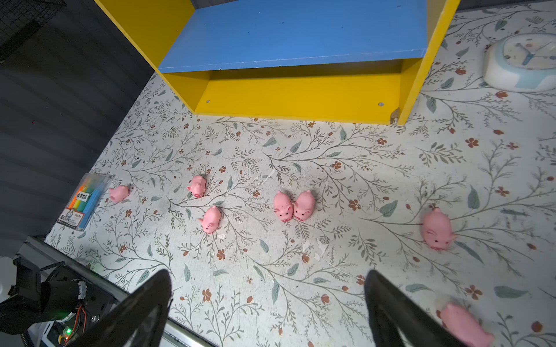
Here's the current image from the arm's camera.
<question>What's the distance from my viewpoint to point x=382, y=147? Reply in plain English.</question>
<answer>35.3 cm from the camera.</answer>
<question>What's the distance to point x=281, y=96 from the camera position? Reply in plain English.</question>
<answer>It's about 46.8 cm away.</answer>
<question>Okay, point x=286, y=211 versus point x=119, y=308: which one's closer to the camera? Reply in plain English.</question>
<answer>I'd say point x=119, y=308.</answer>
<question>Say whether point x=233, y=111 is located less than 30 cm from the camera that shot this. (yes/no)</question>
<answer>no</answer>
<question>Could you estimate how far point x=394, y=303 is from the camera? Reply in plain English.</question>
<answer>Depth: 7.6 cm.</answer>
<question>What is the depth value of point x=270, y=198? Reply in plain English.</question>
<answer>About 37.7 cm.</answer>
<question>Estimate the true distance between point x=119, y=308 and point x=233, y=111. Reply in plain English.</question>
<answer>Estimated: 46.9 cm.</answer>
